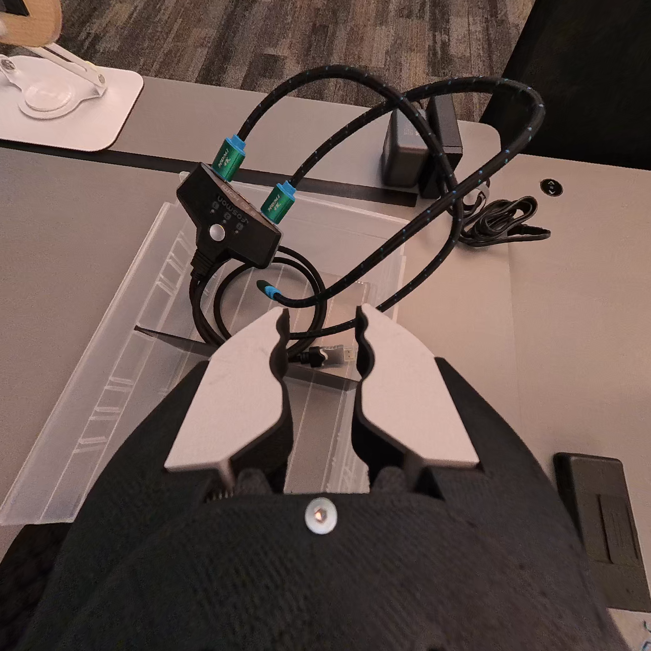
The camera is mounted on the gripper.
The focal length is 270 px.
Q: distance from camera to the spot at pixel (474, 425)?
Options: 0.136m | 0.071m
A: 0.071m
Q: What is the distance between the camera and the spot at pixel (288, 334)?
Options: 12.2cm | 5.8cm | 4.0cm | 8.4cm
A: 12.2cm
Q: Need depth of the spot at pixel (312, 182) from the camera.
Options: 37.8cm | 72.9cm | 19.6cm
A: 37.8cm
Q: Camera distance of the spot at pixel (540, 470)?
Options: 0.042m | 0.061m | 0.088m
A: 0.061m
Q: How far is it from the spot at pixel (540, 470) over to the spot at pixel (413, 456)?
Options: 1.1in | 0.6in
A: 1.1in
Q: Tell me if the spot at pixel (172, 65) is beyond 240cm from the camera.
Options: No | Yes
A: No
